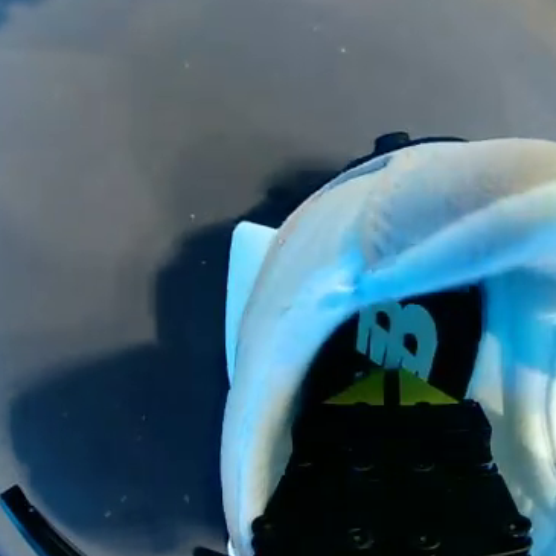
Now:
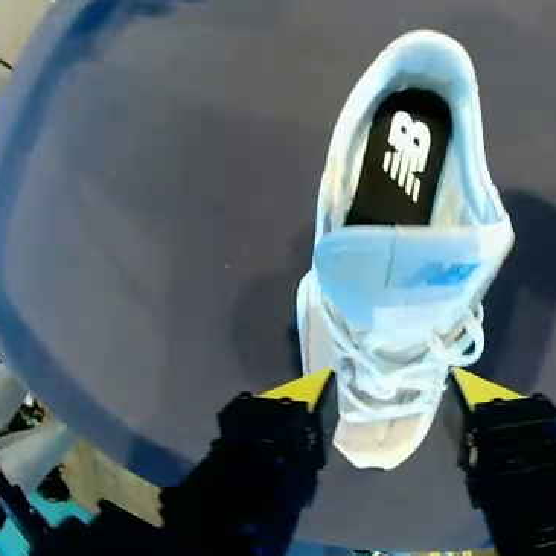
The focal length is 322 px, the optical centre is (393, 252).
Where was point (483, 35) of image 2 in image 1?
[461, 86]
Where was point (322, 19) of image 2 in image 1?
[203, 37]
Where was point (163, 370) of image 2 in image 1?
out of view
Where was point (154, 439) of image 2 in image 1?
out of view
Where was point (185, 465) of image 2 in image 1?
out of view
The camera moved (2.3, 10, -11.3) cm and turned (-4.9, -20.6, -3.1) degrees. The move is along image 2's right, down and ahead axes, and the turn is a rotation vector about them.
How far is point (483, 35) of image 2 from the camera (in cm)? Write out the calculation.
Same point in image 1: (461, 86)
Lens distortion: too large to triangulate
Estimated depth ≈ 26.6 cm
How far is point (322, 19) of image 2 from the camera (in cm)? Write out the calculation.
Same point in image 1: (203, 37)
Lens distortion: too large to triangulate
Estimated depth ≈ 24.3 cm
